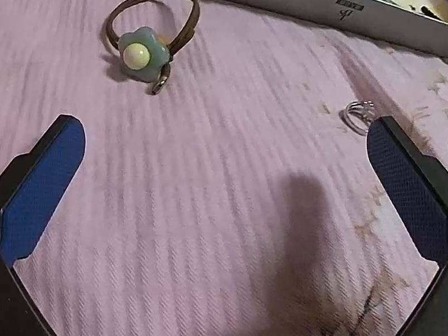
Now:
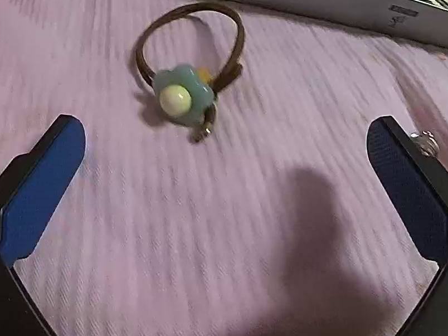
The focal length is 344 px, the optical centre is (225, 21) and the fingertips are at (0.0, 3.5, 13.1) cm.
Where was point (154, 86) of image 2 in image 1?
[119, 48]
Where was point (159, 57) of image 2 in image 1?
[125, 26]
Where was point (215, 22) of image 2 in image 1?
[176, 5]
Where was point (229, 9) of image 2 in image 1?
out of view
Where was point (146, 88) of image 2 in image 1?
[113, 52]
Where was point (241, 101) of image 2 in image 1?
[195, 66]
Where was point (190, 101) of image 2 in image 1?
[149, 57]
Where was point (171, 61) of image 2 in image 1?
[135, 27]
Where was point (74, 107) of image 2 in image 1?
[50, 68]
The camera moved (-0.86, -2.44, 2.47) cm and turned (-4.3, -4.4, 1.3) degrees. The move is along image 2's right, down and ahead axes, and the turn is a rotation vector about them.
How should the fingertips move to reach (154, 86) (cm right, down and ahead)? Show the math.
In image 1: (119, 48)
Lens distortion: small
With the camera's turn undone = (119, 48) rotated by (4.3, 4.4, -1.3) degrees = (148, 24)
Shift in y = 24 − 86 = -62 px
Pixels from centre = 24 − 21 = 3 px
Depth = (focal length × move down − pixels from centre × move ahead) / shift = (344 × (-2.44) − 3 × 2.47) / (-62) = (-839.36 − 7.41) / (-62) = -846.77 / (-62) = 13.7 cm
Right of the camera ≈ -2.9 cm
Down from the camera ≈ 2.7 cm
From the fingertips = (right, down, depth) − fingertips = (-2.9, 2.7, 13.7) − (0.0, 3.5, 13.1) = (-2.9, -0.8, 0.6) cm
Between the fingers? maybe
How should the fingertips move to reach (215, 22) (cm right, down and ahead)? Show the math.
In image 1: (176, 5)
Lens distortion: small
With the camera's turn undone = (176, 5) rotated by (4.3, 4.4, -1.3) degrees = (202, -20)
Shift in y = -20 − 22 = -42 px
Pixels from centre = -20 − 21 = -41 px
Depth = (focal length × move down − pixels from centre × move ahead) / shift = (344 × (-2.44) − (-41) × 2.47) / (-42) = (-839.36 − (-101.27)) / (-42) = -738.09 / (-42) = 17.6 cm
Right of the camera = (x − centre x) × depth / focal length = (215 − 225) × 17.6 / 344 = -0.5 cm
Down from the camera = (y − centre y) × depth / focal length = (22 − 21) × 17.6 / 344 = 0.1 cm
From the fingertips = (right, down, depth) − fingertips = (-0.5, 0.1, 17.6) − (0.0, 3.5, 13.1) = (-0.5, -3.4, 4.5) cm
Between the fingers? no
